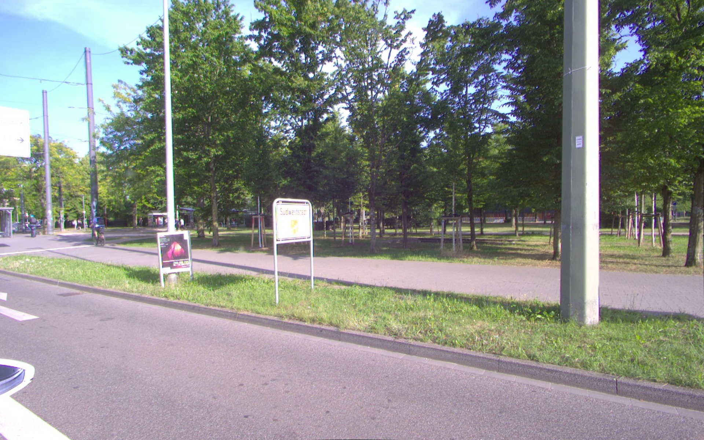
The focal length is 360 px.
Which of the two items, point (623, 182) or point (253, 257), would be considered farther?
point (253, 257)

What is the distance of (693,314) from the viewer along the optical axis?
491 cm

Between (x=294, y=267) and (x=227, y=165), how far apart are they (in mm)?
9647

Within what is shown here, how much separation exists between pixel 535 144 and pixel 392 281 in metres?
5.57

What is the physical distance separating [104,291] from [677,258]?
51.5 ft

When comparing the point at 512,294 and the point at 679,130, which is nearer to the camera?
the point at 512,294

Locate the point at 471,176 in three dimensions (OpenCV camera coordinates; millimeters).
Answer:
(4773, -1921, 14460)

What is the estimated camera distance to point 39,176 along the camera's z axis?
40839mm

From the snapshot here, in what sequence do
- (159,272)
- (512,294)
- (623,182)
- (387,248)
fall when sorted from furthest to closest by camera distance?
(387,248) → (159,272) → (623,182) → (512,294)

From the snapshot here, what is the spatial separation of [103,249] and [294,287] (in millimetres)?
15122

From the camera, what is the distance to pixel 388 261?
10.6 meters

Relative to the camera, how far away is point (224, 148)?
57.5 feet

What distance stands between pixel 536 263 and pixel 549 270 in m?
1.29

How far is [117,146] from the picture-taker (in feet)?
69.1

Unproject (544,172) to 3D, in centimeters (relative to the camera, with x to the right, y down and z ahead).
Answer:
(510, -138, 957)

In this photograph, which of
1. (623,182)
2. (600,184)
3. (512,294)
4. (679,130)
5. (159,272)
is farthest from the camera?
(159,272)

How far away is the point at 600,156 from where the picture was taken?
455 cm

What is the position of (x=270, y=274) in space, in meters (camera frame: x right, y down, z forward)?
(-2.06, 1.16, 9.03)

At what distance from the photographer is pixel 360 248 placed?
15.6 meters

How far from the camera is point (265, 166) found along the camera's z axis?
1650cm

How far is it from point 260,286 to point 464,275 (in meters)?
4.55

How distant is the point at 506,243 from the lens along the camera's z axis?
1868cm

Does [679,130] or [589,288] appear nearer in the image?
[589,288]
